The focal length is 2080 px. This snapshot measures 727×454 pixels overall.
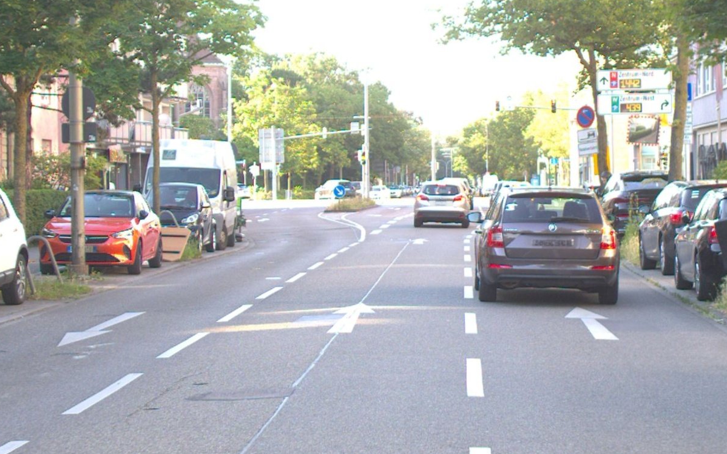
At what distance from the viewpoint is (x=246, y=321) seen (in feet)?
75.8

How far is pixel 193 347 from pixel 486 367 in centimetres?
357

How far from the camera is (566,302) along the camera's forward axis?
1038 inches

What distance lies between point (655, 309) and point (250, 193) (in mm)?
24964

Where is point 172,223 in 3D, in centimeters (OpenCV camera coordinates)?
(-347, -5, 3781)

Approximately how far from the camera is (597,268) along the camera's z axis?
2454cm

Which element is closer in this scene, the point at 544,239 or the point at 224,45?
the point at 544,239

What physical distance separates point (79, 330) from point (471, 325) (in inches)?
174

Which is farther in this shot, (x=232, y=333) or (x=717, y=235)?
(x=717, y=235)

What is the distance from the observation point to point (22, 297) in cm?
2873

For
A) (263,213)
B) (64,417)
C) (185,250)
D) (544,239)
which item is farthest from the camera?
(263,213)

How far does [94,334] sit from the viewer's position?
21.9m

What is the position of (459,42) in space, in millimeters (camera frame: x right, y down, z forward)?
(2578, -4929, 55804)

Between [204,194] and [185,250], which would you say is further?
[204,194]

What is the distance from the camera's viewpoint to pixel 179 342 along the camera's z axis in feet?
67.8

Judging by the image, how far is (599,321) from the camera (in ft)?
75.1

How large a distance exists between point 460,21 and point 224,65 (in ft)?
44.4

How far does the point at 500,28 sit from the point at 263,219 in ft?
35.3

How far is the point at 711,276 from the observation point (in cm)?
2665

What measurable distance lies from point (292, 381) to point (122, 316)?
933 centimetres

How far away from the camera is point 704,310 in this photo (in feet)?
83.1

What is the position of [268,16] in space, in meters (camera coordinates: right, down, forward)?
(-1.85, -4.09, 40.55)

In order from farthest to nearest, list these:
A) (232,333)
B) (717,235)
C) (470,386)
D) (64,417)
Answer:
(717,235)
(232,333)
(470,386)
(64,417)
